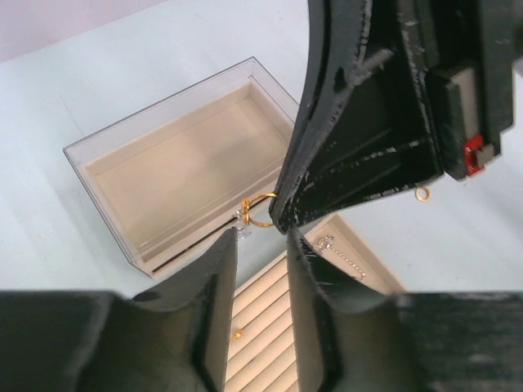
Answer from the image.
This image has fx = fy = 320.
Input: How far away along the pointing direction is the beige slotted tray near (270, 327) from the gripper fingertips (cm)?
Output: 3.2
Input: Looking at the image, how far left or right of the fingertips is the beige slotted tray near (270, 327) (cm)?
Output: right 0.8
